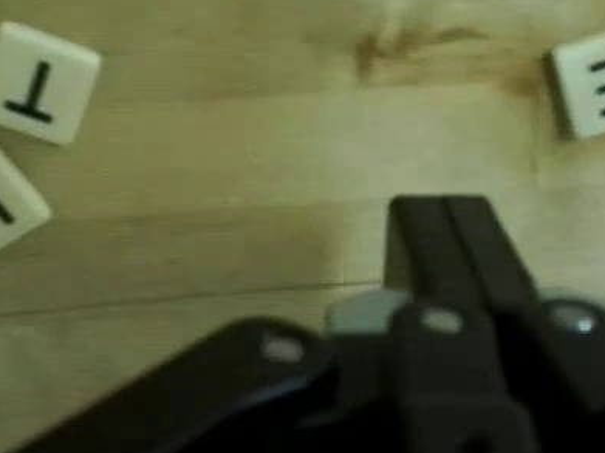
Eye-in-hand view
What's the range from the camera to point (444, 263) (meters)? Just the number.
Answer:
0.146
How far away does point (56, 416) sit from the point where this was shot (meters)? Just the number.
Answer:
0.240
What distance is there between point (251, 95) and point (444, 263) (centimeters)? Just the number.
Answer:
7.4
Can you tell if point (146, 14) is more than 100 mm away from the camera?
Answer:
Yes
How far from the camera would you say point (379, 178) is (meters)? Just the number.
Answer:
0.220
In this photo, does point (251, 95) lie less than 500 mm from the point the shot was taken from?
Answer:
Yes
